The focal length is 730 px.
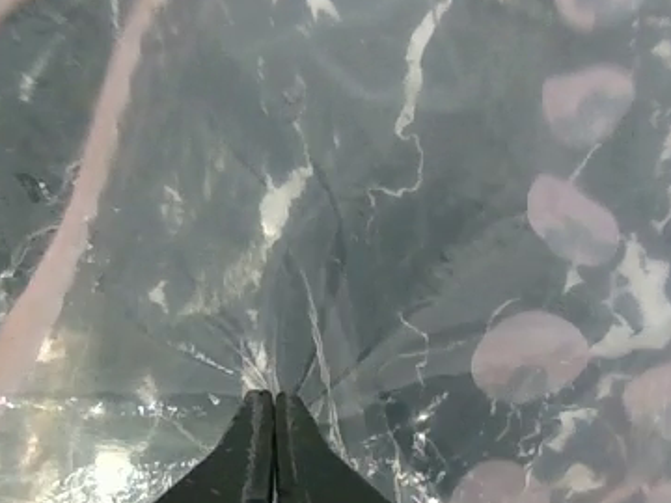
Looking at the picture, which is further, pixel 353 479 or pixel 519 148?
pixel 519 148

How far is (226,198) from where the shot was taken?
254 mm

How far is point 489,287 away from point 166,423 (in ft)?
0.394

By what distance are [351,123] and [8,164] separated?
0.123 metres

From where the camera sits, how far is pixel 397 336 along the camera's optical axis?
9.81 inches

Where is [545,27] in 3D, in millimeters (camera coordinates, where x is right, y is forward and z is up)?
(70, 259, 75)

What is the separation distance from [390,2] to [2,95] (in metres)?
0.141

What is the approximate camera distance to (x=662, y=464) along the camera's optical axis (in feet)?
0.802

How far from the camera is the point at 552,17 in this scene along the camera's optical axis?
0.259m

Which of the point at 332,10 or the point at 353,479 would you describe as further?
the point at 332,10

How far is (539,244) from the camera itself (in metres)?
0.252

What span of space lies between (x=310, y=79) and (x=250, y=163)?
35 millimetres

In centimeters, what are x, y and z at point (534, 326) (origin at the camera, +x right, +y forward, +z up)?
(6.6, 24.9, -2.6)

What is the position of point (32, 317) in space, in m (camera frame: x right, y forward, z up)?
(-0.107, 0.251, -0.023)

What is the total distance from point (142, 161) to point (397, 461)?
0.136 meters

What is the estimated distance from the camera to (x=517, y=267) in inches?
9.89

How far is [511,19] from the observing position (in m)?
0.259

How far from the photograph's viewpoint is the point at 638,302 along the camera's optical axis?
0.250 metres

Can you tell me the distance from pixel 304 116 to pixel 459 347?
9.5 cm

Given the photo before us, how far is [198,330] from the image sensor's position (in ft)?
0.820
